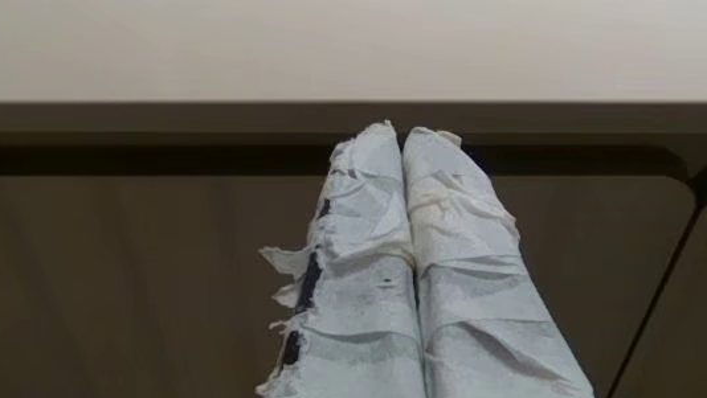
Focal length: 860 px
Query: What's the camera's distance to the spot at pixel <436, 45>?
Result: It's about 212 millimeters away.
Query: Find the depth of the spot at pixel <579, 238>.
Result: I'd estimate 229 millimeters.
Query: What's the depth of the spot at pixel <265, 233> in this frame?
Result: 225 millimeters from the camera.
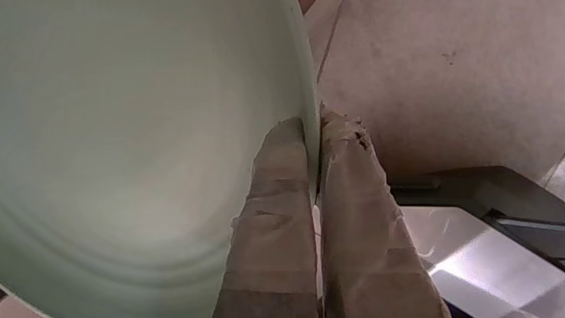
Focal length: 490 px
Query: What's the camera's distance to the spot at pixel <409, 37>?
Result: It's about 657 millimeters away.
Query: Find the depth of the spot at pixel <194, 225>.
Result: I'd estimate 190 millimeters.
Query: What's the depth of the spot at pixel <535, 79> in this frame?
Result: 626 millimeters from the camera.
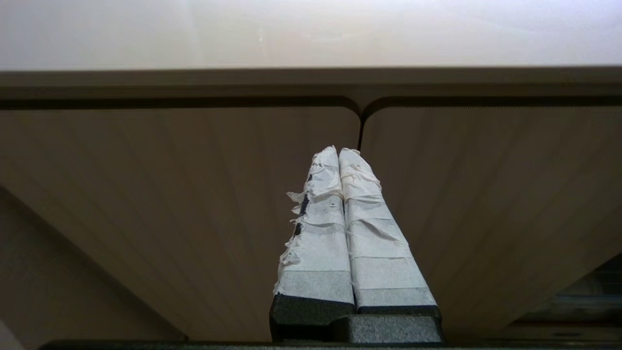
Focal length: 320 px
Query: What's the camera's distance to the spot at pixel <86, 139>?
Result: It's about 243 millimeters away.
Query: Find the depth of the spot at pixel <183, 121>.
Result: I'd estimate 228 millimeters.
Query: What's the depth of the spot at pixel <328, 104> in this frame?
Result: 215 millimeters from the camera.
